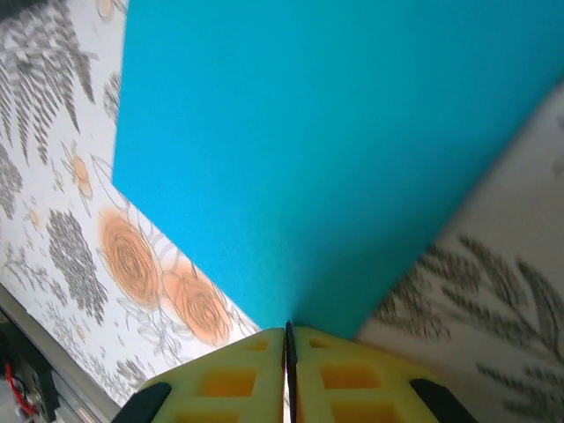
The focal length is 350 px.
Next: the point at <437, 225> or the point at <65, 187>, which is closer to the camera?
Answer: point at <437, 225>
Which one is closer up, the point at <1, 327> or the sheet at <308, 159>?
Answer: sheet at <308, 159>
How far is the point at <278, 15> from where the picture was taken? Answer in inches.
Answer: 3
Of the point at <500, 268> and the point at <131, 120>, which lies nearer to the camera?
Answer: point at <500, 268>
